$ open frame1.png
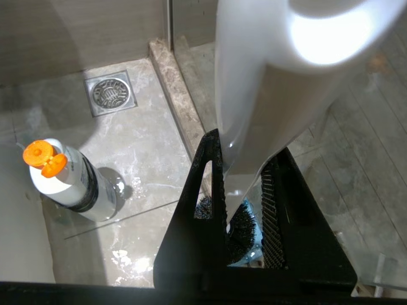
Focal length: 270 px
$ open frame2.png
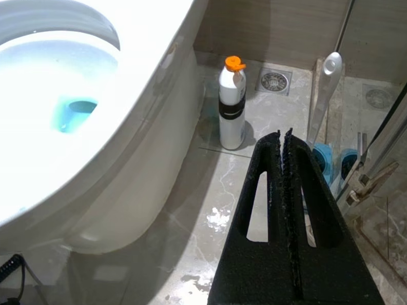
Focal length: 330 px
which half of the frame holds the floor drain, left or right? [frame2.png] right
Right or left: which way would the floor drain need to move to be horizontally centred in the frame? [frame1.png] right
